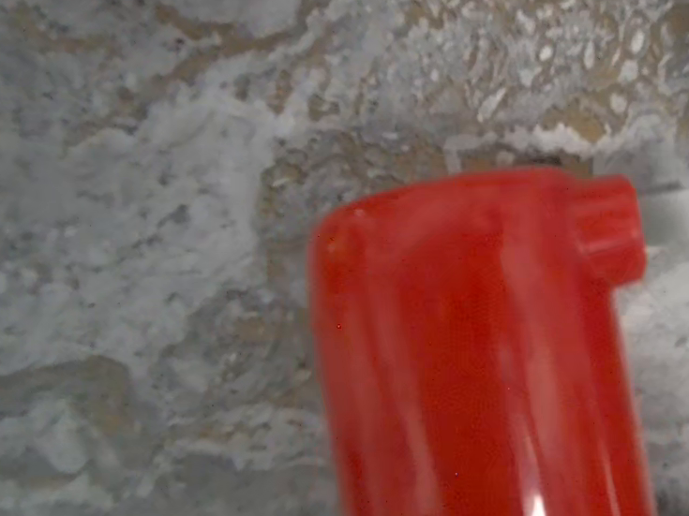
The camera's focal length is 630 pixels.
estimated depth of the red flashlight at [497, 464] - 2.6 inches
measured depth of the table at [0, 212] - 4.5 inches
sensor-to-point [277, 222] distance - 4.0 inches
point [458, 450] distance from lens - 2.6 inches
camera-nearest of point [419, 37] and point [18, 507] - point [419, 37]
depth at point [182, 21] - 4.1 inches
